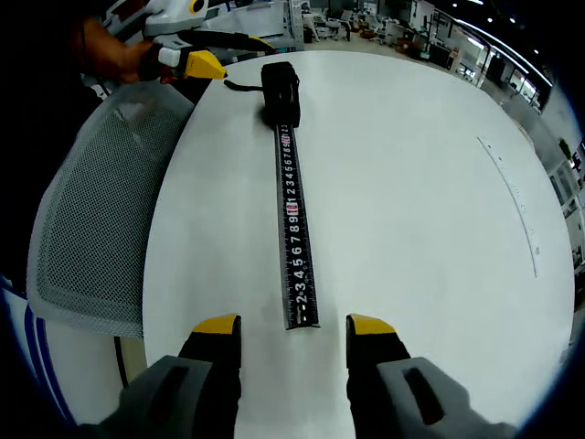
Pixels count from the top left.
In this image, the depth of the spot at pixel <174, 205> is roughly 203 mm.
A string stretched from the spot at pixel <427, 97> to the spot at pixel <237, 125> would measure 402 mm.
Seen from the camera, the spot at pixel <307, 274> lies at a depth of 146 mm.
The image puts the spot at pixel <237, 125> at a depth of 253 mm.
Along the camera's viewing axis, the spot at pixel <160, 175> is 252 mm out.
